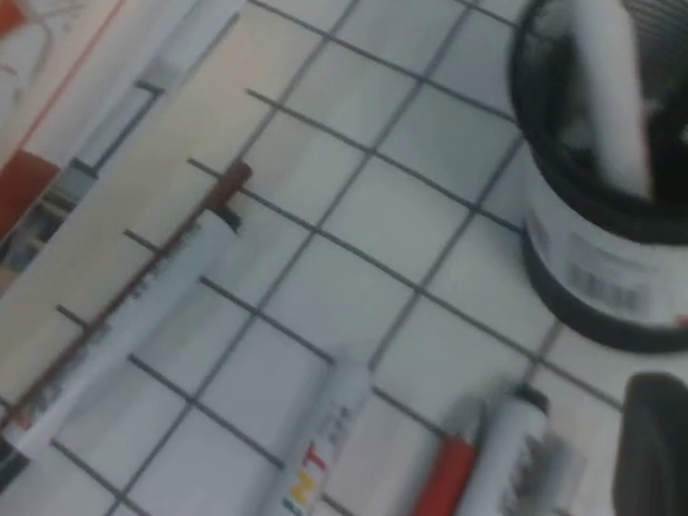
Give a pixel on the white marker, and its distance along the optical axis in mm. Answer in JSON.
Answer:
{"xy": [599, 32], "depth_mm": 220}

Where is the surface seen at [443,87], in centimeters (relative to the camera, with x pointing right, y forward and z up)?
(4.1, 37.4, 7.1)

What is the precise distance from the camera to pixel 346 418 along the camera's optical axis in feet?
0.997

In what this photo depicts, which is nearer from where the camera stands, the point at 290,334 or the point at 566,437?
the point at 566,437

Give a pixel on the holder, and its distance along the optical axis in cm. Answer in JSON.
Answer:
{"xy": [660, 250], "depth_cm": 25.4}

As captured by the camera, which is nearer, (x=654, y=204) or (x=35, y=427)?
(x=654, y=204)

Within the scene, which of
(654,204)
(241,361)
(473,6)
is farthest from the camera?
(473,6)

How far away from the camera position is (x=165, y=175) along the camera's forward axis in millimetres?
367

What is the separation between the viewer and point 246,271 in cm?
34.7

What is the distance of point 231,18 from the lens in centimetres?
35.3

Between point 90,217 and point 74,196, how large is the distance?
11 millimetres

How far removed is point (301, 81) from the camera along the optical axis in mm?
389

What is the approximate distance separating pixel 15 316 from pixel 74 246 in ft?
0.108

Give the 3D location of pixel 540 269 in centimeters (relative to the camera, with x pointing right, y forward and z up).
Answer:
(6.7, 30.7, -0.4)

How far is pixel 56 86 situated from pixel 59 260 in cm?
6.8

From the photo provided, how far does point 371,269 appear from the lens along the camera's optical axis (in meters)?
0.339

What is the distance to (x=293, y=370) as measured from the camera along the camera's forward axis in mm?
326

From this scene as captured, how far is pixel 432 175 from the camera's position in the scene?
1.159 ft

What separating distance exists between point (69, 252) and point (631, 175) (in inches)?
7.93
